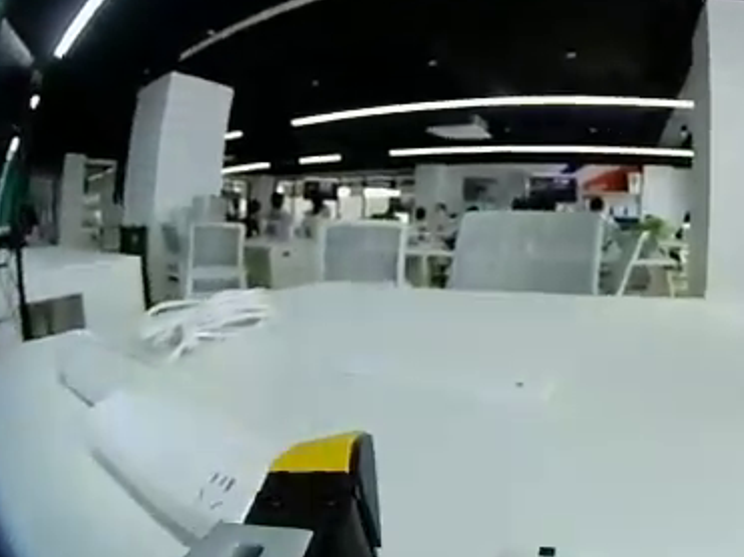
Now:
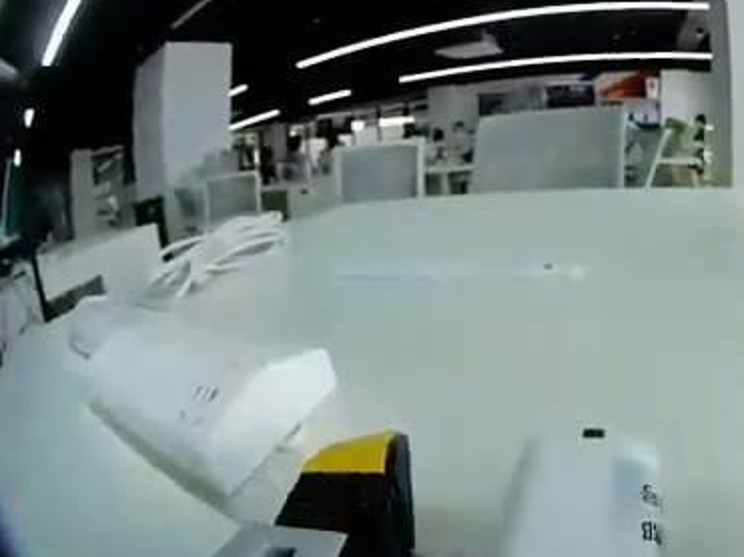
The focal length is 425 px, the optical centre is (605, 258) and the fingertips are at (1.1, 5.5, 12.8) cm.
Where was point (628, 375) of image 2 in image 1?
[586, 498]
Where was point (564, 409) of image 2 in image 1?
[528, 524]
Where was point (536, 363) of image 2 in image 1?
[505, 481]
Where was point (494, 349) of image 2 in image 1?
[468, 463]
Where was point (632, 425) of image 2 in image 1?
[586, 542]
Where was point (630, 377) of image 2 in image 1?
[587, 500]
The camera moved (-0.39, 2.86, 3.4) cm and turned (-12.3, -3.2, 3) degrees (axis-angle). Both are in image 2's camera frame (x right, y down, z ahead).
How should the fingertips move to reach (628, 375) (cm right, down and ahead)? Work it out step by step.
Same point in image 1: (586, 498)
Lens distortion: too large to triangulate
Estimated depth ~ 21.4 cm
Right of the camera ~ 1.2 cm
Down from the camera ~ 6.1 cm
Offset = (right, down, depth) - fingertips = (1.2, 6.1, 21.4) - (1.1, 5.5, 12.8) = (0.1, 0.6, 8.6) cm
Would closing now pinch that exact spot? no
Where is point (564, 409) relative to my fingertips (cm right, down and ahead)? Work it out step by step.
Same point in image 1: (528, 524)
Lens distortion: too large to triangulate
Estimated depth ~ 18.6 cm
Right of the camera ~ -1.9 cm
Down from the camera ~ 6.9 cm
Offset = (right, down, depth) - fingertips = (-1.9, 6.9, 18.6) - (1.1, 5.5, 12.8) = (-3.0, 1.4, 5.8) cm
Would closing now pinch that exact spot? no
